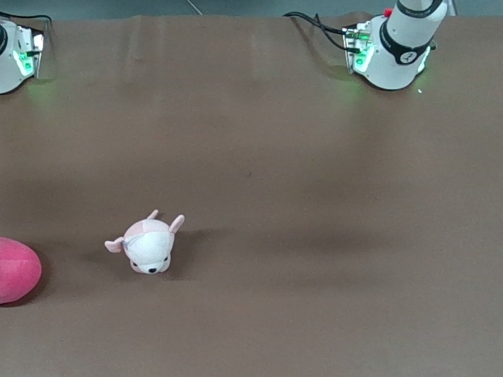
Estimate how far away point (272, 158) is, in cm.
120.8
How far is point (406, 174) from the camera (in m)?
1.190
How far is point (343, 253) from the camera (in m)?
1.117
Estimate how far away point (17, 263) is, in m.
1.000
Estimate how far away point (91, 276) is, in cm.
111.1
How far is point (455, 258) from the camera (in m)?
1.109
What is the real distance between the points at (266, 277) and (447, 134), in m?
0.615
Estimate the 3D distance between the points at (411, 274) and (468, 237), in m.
0.174
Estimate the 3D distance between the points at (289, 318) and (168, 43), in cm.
81.7
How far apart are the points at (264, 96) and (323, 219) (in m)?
0.378
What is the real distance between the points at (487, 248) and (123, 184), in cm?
87.9
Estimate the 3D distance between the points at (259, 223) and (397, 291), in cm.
34.6
